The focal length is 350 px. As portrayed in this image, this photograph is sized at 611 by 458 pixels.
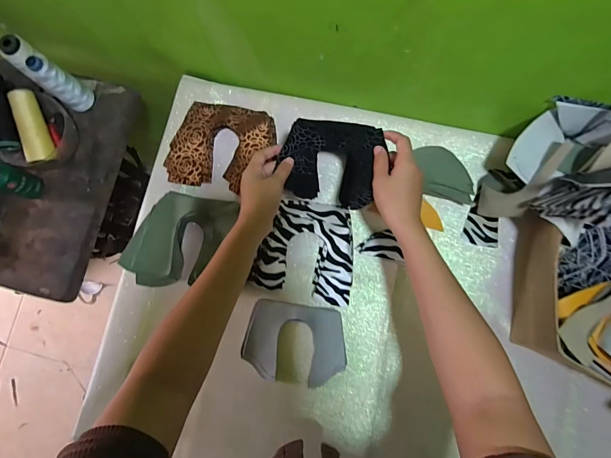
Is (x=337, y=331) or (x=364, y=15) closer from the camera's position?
(x=364, y=15)

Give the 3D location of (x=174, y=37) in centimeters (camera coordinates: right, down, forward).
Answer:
(-20.1, -29.2, 53.0)

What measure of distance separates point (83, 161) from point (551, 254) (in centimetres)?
72.8

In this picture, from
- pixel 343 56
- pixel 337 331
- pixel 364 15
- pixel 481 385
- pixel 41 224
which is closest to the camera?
pixel 481 385

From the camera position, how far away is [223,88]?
0.596 m

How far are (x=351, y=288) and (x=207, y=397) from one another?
0.273m

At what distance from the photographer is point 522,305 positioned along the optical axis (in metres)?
0.504

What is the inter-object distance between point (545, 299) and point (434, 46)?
335 millimetres

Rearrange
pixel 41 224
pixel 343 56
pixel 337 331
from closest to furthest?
pixel 343 56 → pixel 337 331 → pixel 41 224

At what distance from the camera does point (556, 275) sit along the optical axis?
1.418 ft

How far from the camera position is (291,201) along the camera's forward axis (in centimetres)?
56.1

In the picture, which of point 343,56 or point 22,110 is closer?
point 343,56

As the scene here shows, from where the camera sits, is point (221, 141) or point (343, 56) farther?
point (221, 141)

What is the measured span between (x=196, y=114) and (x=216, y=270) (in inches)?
11.89

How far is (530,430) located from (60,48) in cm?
88.8

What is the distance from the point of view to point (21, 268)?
0.573m

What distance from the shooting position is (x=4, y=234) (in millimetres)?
586

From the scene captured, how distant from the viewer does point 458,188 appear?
0.531 meters

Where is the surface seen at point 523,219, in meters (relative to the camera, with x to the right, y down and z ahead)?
(0.332, -0.014, 0.544)

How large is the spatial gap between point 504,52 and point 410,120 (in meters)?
0.166

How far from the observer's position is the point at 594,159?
43.3 cm

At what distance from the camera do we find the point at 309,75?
53.9 centimetres

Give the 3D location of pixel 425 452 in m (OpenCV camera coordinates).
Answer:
(0.167, 0.311, 0.489)
